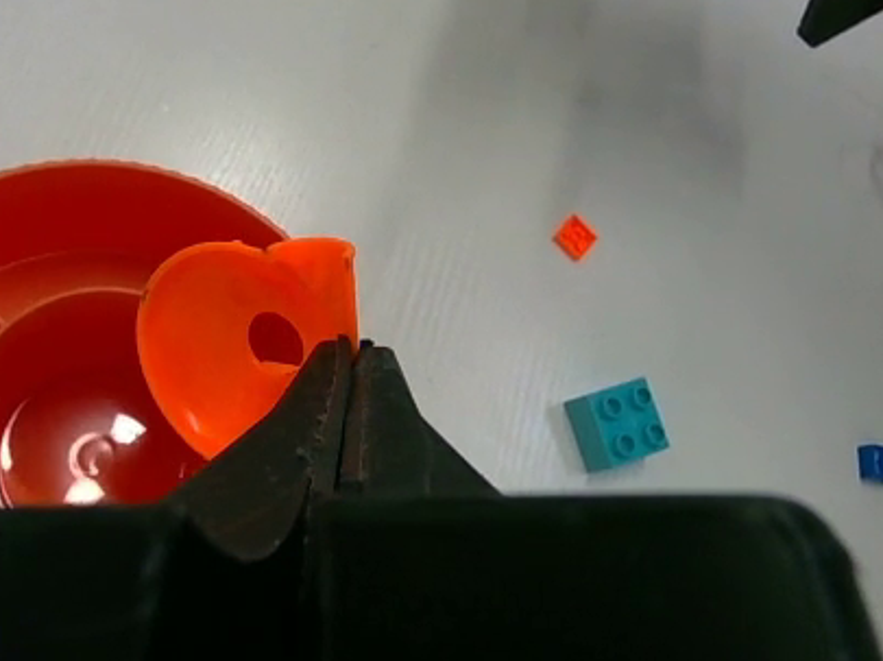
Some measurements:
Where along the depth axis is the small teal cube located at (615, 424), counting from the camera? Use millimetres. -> It's about 354 millimetres away.
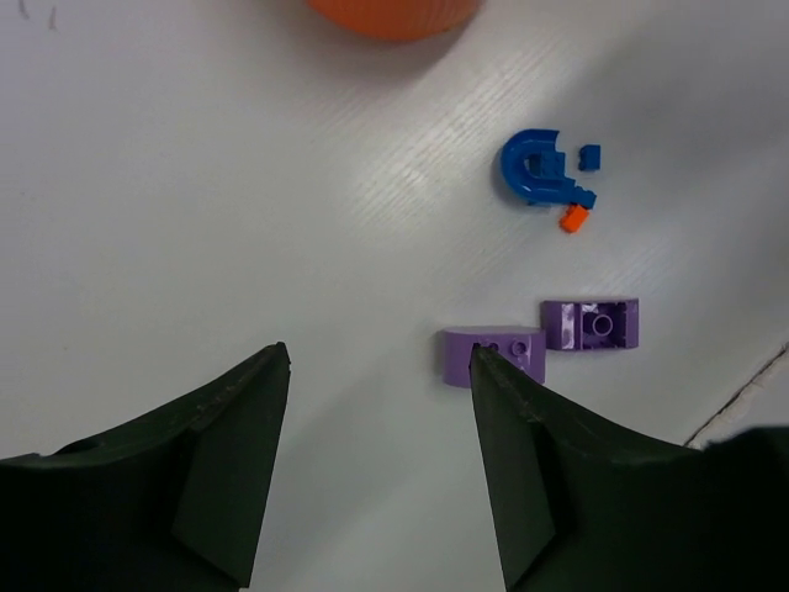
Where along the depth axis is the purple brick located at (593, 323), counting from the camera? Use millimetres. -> It's about 299 millimetres away.
